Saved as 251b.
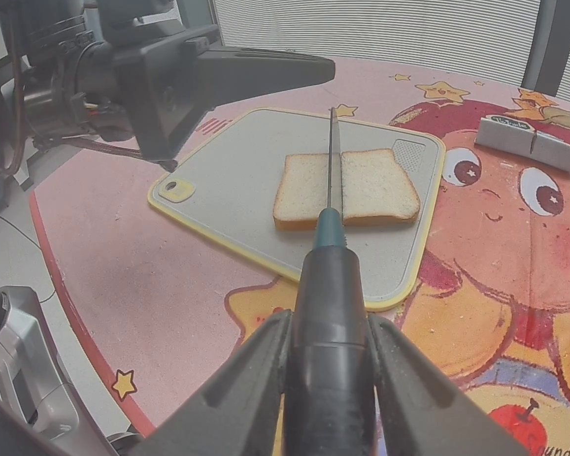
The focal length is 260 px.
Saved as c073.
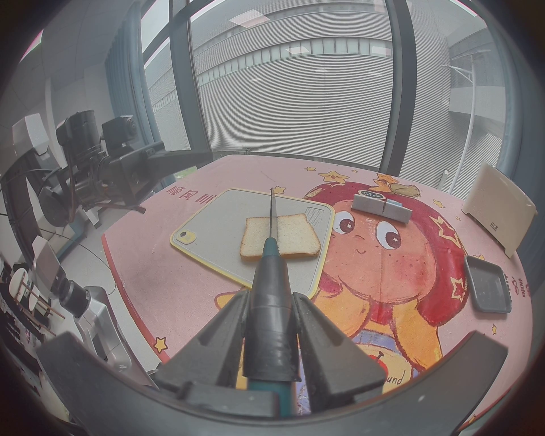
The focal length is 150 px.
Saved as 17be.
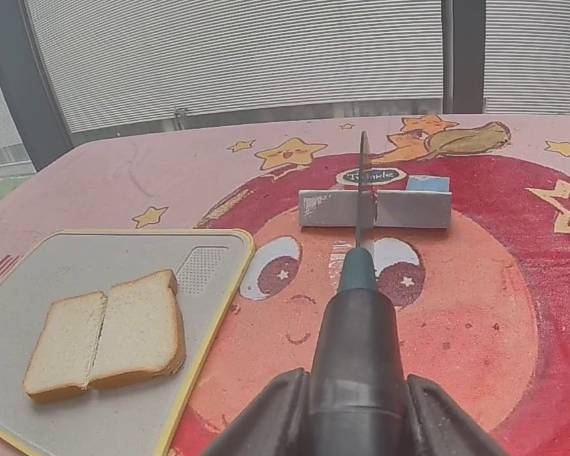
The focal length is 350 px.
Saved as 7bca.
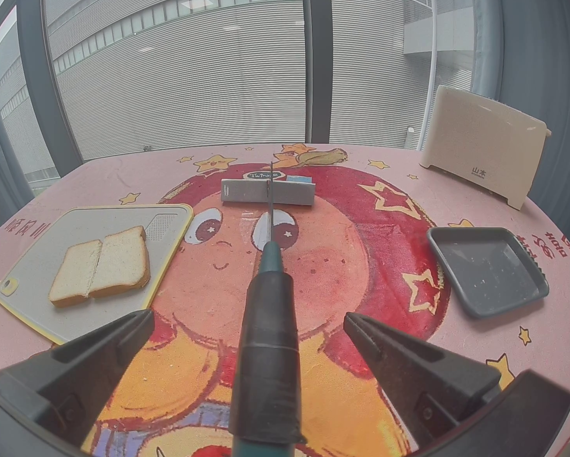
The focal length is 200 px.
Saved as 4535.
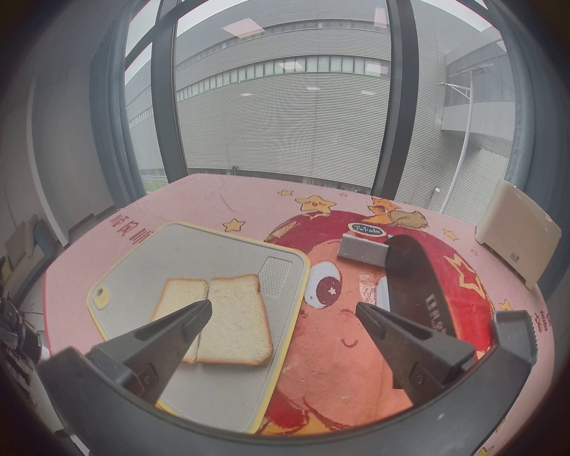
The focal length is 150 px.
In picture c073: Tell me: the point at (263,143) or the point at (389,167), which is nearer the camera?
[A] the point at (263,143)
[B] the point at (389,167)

[B] the point at (389,167)

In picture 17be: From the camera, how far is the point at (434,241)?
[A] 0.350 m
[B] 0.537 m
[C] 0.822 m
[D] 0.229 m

[D] 0.229 m

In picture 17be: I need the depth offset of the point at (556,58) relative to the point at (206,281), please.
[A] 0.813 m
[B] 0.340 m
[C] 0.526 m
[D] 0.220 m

[B] 0.340 m

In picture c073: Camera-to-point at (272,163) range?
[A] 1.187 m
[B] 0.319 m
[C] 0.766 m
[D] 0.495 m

[D] 0.495 m

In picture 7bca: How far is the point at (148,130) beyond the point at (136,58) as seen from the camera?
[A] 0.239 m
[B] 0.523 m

[A] 0.239 m

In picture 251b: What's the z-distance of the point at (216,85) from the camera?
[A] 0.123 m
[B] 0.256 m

[A] 0.123 m

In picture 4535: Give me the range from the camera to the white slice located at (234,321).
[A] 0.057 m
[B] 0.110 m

[B] 0.110 m

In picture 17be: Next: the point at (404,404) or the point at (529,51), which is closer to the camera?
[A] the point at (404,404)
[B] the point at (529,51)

[A] the point at (404,404)

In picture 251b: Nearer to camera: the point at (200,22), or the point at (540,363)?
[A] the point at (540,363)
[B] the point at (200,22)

[A] the point at (540,363)

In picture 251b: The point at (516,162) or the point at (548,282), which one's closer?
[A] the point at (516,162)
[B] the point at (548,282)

[B] the point at (548,282)

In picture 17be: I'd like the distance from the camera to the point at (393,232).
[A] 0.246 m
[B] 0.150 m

[A] 0.246 m

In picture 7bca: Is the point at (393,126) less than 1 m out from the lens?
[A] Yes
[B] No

[A] Yes

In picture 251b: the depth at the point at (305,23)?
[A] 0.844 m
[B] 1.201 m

[A] 0.844 m

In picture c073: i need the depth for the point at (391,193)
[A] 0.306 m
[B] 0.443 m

[A] 0.306 m

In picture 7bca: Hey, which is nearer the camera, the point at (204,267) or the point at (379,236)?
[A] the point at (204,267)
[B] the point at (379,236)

[A] the point at (204,267)

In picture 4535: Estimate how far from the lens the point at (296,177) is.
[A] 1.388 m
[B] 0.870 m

[B] 0.870 m

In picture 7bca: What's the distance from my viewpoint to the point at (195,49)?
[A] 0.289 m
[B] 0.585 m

[B] 0.585 m

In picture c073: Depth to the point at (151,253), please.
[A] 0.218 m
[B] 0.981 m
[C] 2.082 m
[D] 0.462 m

[A] 0.218 m

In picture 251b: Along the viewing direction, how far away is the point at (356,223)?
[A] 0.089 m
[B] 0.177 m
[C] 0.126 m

[B] 0.177 m

